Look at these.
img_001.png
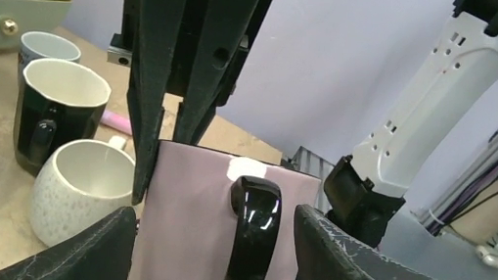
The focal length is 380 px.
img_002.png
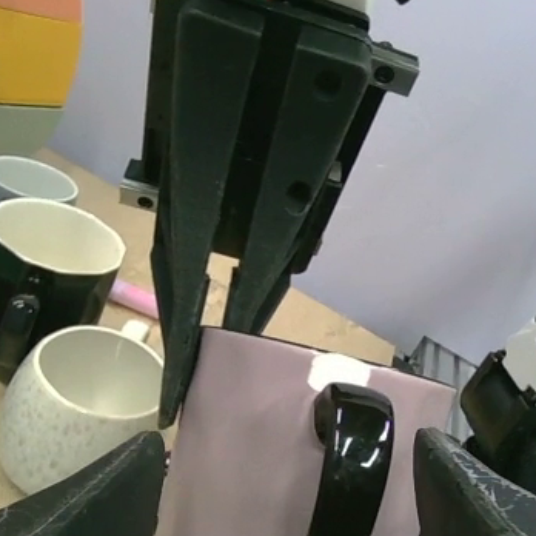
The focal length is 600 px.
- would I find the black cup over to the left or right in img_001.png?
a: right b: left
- b: left
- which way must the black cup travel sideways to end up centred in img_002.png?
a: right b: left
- a: right
